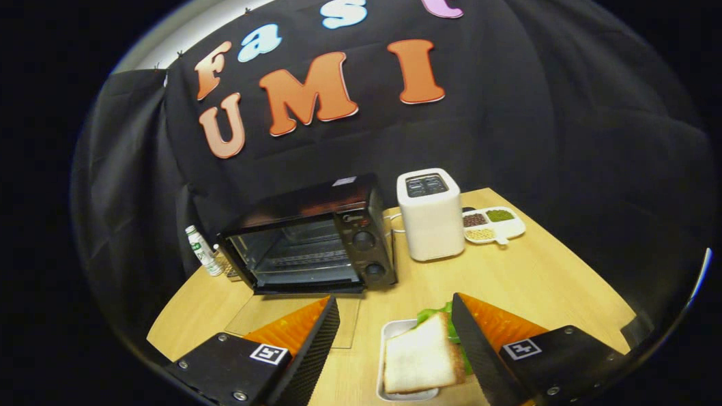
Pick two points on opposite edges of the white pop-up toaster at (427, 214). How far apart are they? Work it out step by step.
Actual size ≈ 11.3 cm
Edges: (402, 219), (462, 209)
Size in the image = √((462 − 402)² + (219 − 209)²) = 61 px
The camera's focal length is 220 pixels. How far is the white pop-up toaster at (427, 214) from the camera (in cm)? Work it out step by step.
Depth = focal length × actual size ÷ size in the image = 220 × 11.3 ÷ 61 = 40.8 cm
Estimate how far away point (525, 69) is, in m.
0.564
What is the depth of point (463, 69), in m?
0.596
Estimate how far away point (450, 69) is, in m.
0.600
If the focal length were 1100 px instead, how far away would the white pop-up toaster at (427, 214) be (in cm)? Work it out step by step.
Depth = focal length × actual size ÷ size in the image = 1100 × 11.3 ÷ 61 = 203.8 cm
